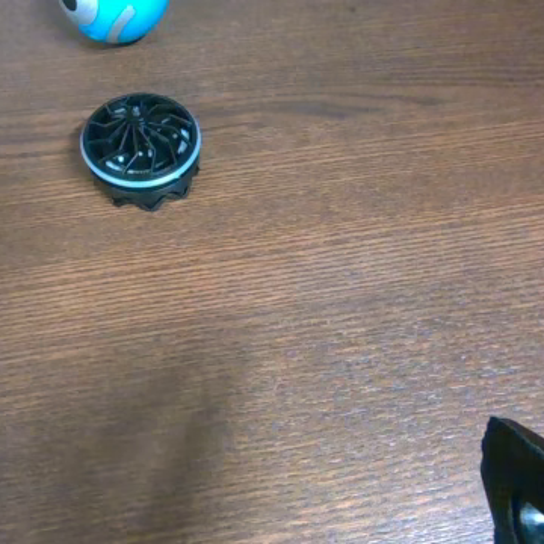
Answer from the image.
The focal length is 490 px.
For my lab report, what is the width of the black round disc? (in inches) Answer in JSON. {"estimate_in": 2.1}
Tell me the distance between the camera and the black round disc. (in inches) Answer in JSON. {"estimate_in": 8.2}
